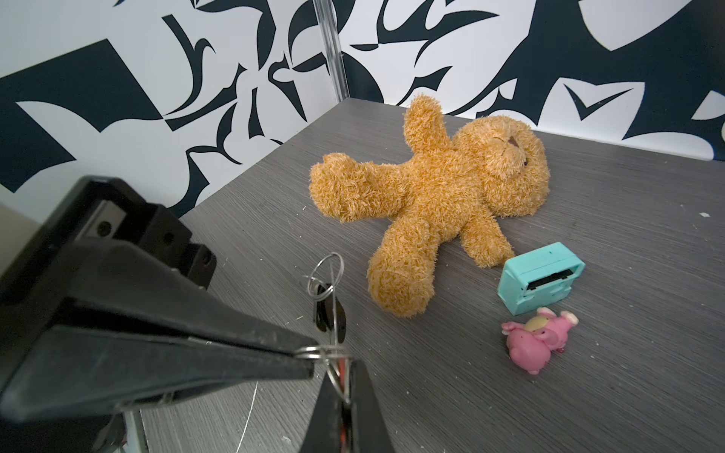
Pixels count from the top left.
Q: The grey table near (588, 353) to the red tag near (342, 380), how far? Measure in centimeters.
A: Around 28.9 cm.
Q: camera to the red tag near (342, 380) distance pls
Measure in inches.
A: Around 3.2 in.
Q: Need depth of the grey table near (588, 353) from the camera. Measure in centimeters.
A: Around 24.1 cm.
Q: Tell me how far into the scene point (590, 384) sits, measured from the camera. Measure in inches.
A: Around 8.9 in.
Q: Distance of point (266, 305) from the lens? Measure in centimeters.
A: Around 36.1 cm.
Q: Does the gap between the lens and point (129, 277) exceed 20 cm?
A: No.
